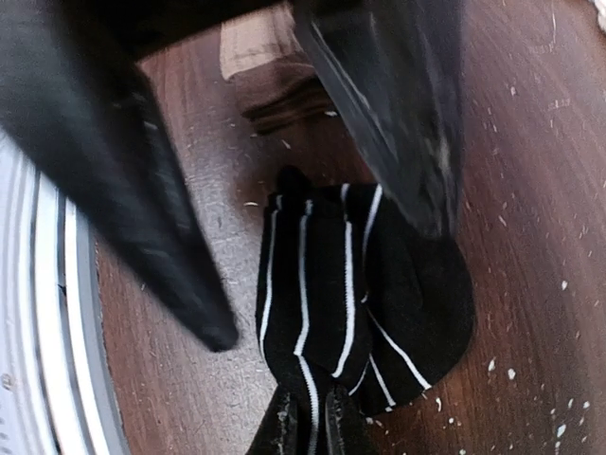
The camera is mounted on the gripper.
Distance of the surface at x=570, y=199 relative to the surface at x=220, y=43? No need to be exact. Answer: About 195 mm apart.
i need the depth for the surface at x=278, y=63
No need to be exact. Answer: I'd estimate 135 mm.
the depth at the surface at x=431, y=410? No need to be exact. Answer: Approximately 97 mm.
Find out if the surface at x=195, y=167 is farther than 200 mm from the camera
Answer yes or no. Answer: no
